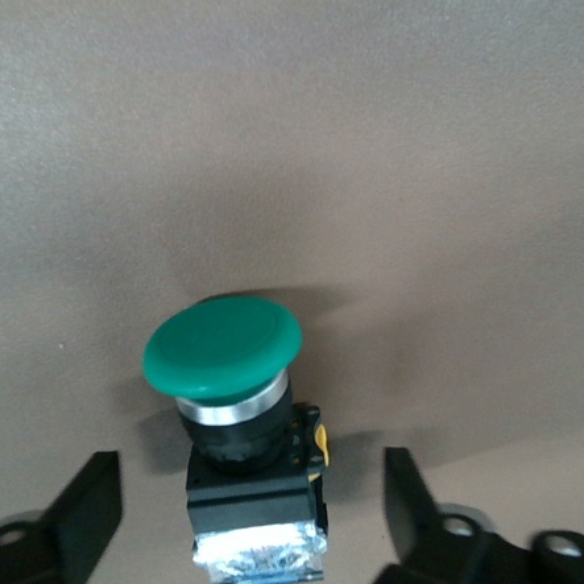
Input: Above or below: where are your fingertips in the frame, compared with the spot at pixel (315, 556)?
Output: In the frame, the fingertips are above the spot at pixel (315, 556).
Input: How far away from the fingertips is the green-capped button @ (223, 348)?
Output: About 62 mm straight-line.
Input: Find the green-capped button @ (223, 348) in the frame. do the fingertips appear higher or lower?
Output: The fingertips are lower in the frame.
